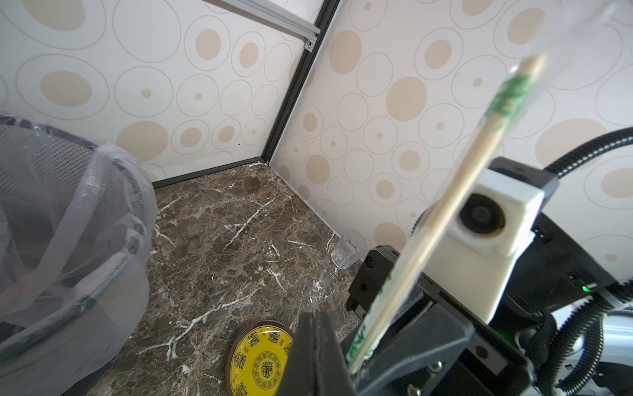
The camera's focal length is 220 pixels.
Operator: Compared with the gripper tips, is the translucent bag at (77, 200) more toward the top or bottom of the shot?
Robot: top
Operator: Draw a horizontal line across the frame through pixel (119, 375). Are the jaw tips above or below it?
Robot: above
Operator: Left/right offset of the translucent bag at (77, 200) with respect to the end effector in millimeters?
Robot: left 260 millimetres
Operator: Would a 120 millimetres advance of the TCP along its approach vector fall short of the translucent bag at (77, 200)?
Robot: yep
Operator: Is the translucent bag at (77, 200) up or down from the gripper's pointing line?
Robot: down
